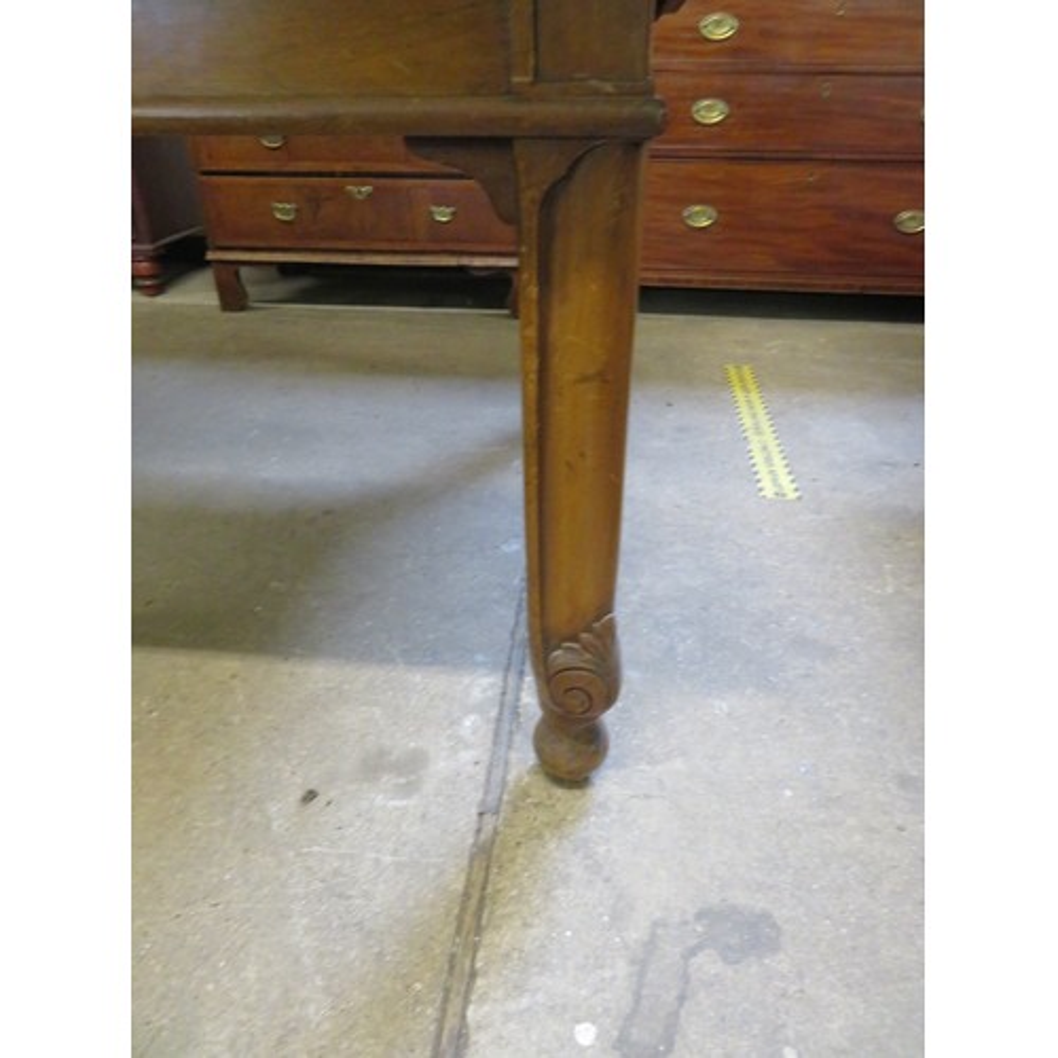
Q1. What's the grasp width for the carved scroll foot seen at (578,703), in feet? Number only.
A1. 0.2

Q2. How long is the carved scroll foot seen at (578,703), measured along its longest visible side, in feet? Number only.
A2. 0.5

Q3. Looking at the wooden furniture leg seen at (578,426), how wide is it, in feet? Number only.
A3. 0.3

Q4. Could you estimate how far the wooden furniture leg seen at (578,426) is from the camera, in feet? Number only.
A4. 3.8

